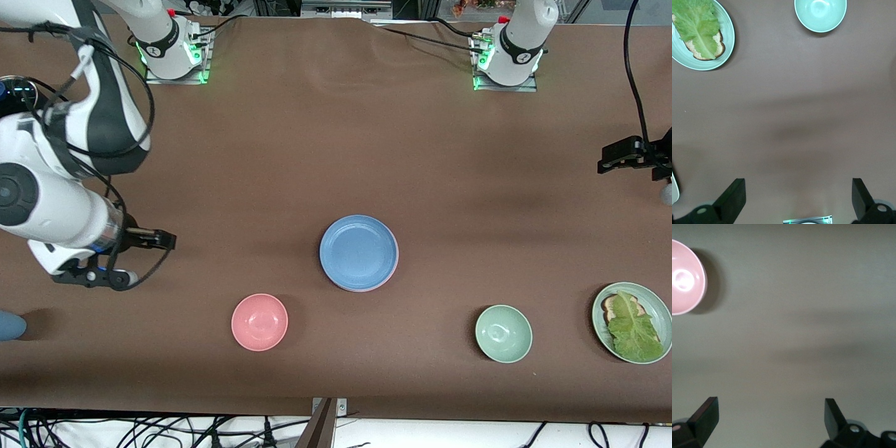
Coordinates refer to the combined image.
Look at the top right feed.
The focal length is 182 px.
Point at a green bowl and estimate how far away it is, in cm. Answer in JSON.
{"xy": [821, 14], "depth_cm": 50.5}
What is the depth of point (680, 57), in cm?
51.4
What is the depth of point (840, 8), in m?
0.488
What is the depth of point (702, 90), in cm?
55.3
